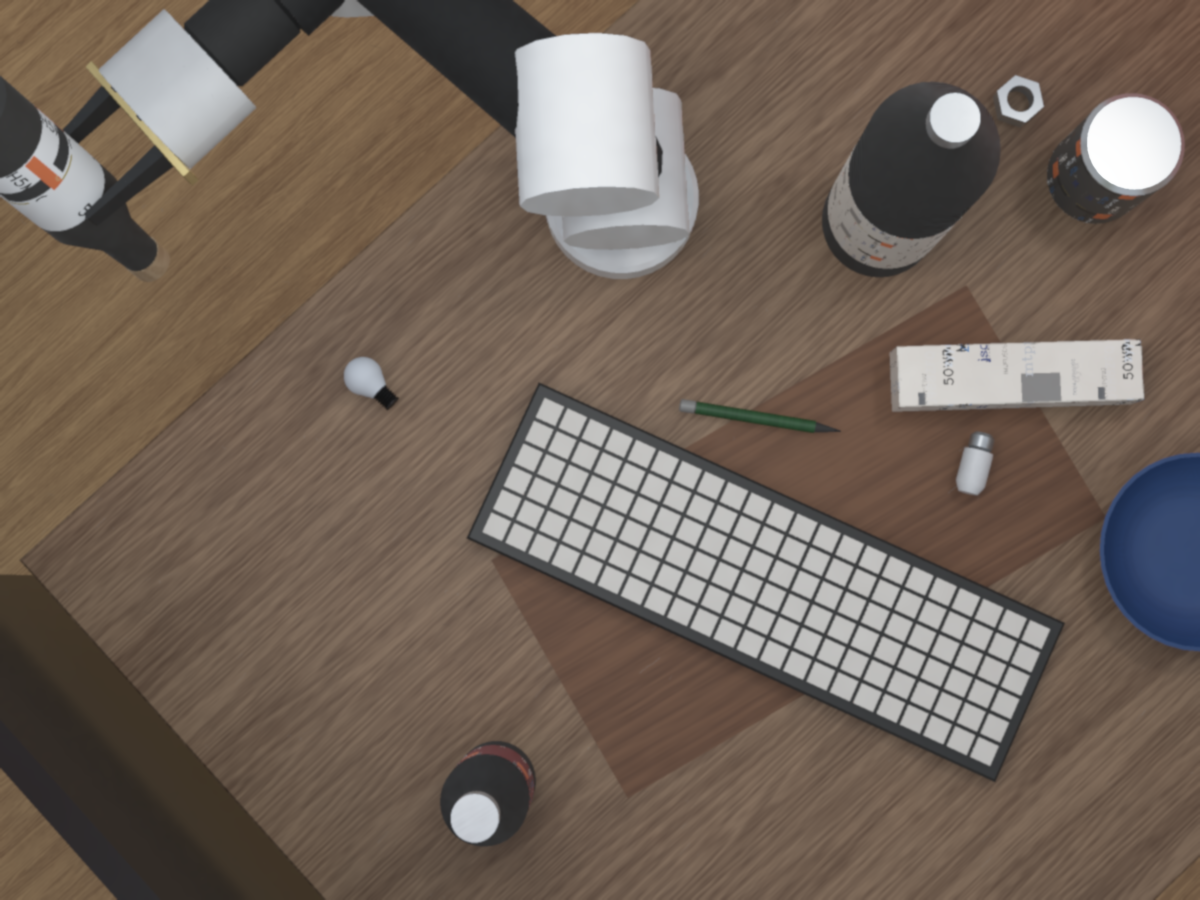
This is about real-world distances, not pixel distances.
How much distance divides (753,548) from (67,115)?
4.250ft

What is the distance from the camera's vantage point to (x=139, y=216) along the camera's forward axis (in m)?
2.30

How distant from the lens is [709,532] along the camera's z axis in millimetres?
1393

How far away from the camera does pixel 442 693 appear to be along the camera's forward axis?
140.1 cm

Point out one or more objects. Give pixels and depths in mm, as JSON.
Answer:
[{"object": "bottle", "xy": [66, 188], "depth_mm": 1234}, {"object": "bulb", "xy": [368, 381], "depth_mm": 1393}]

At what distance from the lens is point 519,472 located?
4.583 feet

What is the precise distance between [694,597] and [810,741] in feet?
0.46

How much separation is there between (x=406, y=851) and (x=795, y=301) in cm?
50.9

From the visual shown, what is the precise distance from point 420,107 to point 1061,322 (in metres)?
1.11

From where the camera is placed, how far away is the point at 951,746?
1.38 meters

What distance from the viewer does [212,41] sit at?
125.1 centimetres

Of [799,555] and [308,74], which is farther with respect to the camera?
[308,74]

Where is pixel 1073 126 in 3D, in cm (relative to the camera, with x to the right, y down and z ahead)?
(36.5, -24.9, 143.3)

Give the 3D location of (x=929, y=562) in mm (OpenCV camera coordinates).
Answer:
(247, 84, 1395)

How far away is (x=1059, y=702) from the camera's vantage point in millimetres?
1400

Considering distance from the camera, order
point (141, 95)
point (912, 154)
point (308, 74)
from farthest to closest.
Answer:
point (308, 74)
point (141, 95)
point (912, 154)

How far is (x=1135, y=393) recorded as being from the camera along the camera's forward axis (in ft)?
4.53

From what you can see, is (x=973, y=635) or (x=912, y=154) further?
(x=973, y=635)
